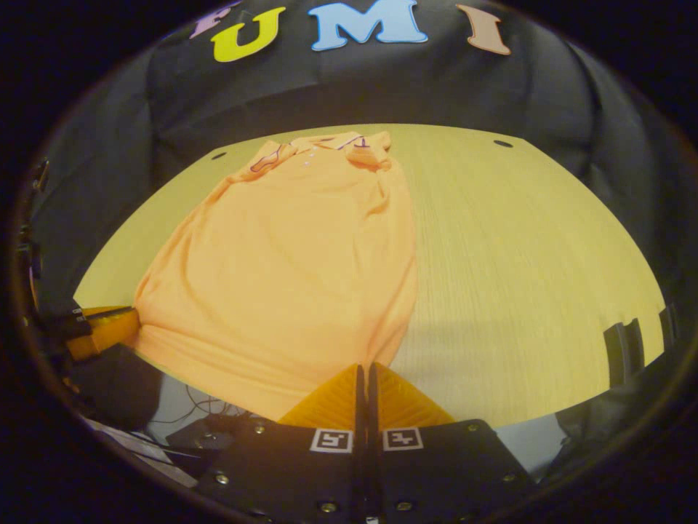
### Determine the distance from point (369, 108) to point (340, 183).
a: 0.48 m
b: 0.85 m
a: 0.48 m

### What is the distance between point (442, 417) and point (451, 365), measured point to point?
a: 0.07 m
b: 0.13 m
a: 0.07 m

### Estimate how far from the lens point (338, 306) is.
a: 0.19 m
b: 0.43 m
c: 0.28 m
d: 0.65 m
a: 0.19 m

### Looking at this photo, is point (340, 183) farther from the camera than point (548, 354)?
a: No
b: Yes
b: Yes

### Tell me how far into the scene point (451, 365) sits, measured from the camera.
a: 0.14 m
b: 0.20 m
c: 0.10 m
d: 0.29 m
a: 0.14 m

### What is the depth value of point (310, 352)?
a: 0.16 m
b: 0.08 m
a: 0.16 m

### Point (369, 108) and point (442, 417): which one is nearer to the camera?
a: point (369, 108)
b: point (442, 417)
b: point (442, 417)

### Work out how far point (310, 352) is from point (548, 354).
a: 0.35 m
b: 0.20 m
c: 0.06 m
d: 0.11 m
b: 0.20 m

